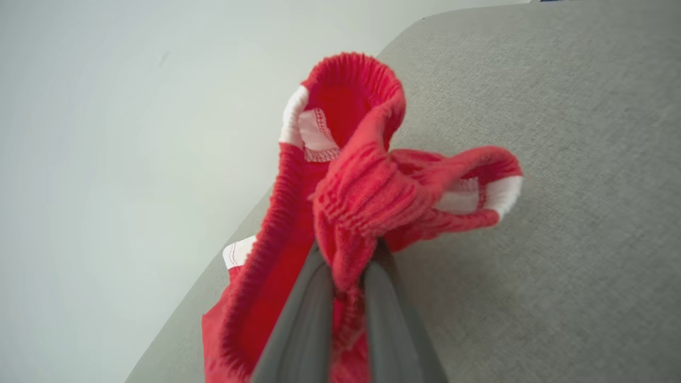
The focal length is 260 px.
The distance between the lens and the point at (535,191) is 5.5 inches.
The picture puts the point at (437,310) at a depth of 5.7 inches.
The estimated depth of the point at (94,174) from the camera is 17.7 inches.
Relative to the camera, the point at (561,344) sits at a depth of 4.2 inches.
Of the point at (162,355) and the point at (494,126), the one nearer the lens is the point at (494,126).
